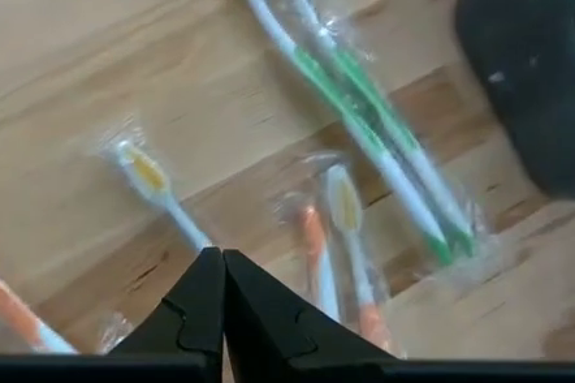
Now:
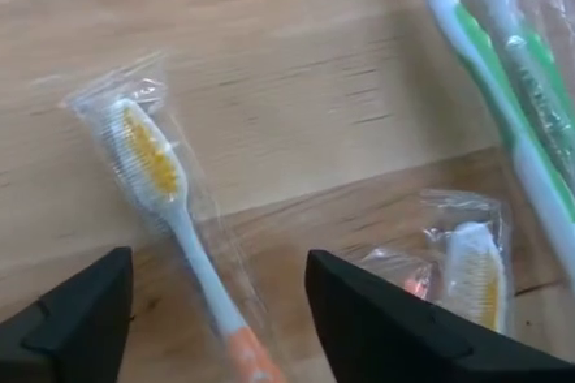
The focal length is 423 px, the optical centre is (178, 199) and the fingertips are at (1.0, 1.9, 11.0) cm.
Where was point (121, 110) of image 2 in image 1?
[124, 148]
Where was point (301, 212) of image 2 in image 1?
[239, 182]
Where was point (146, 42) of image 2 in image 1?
[126, 105]
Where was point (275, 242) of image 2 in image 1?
[228, 202]
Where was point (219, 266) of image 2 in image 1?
[199, 224]
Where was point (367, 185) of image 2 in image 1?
[274, 157]
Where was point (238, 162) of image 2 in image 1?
[195, 162]
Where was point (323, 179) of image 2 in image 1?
[247, 159]
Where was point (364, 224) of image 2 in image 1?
[277, 181]
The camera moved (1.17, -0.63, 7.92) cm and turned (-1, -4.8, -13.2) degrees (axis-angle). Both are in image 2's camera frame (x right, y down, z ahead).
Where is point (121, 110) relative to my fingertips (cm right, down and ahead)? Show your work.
Same point in image 1: (124, 148)
Lens distortion: small
Corrected for the turn = (124, 148) rotated by (1, 4.8, 13.2) degrees = (173, 134)
Parallax in x = 173 - 121 = 52 px
Pixels from centre = 173 - 178 = -5 px
Depth = (focal length × move right - pixels from centre × move ahead) / parallax = (423 × 1.17 - (-5) × 7.92) / 52 = (494.91 - (-39.6)) / 52 = 534.51 / 52 = 10.3 cm
Right of the camera = (x - centre x) × depth / focal length = (121 - 178) × 10.3 / 423 = -1.4 cm
Down from the camera = (y - centre y) × depth / focal length = (110 - 199) × 10.3 / 423 = -2.2 cm
From the fingertips = (right, down, depth) - fingertips = (-1.4, -2.2, 10.3) - (1.0, 1.9, 11.0) = (-2.4, -4.1, -0.7) cm
Is that point where the fingertips would close? no
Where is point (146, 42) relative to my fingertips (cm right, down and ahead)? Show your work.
Same point in image 1: (126, 105)
Lens distortion: small
Corrected for the turn = (126, 105) rotated by (1, 4.8, 13.2) degrees = (185, 92)
Parallax in y = 92 - 42 = 50 px
Pixels from centre = 92 - 199 = -107 px
Depth = (focal length × move down - pixels from centre × move ahead) / parallax = (423 × (-0.63) - (-107) × 7.92) / 50 = (-266.49 - (-847.44)) / 50 = 580.95 / 50 = 11.6 cm
Right of the camera = (x - centre x) × depth / focal length = (146 - 178) × 11.6 / 423 = -0.9 cm
Down from the camera = (y - centre y) × depth / focal length = (42 - 199) × 11.6 / 423 = -4.3 cm
From the fingertips = (right, down, depth) - fingertips = (-0.9, -4.3, 11.6) - (1.0, 1.9, 11.0) = (-1.9, -6.2, 0.6) cm
Is that point where the fingertips would close? no
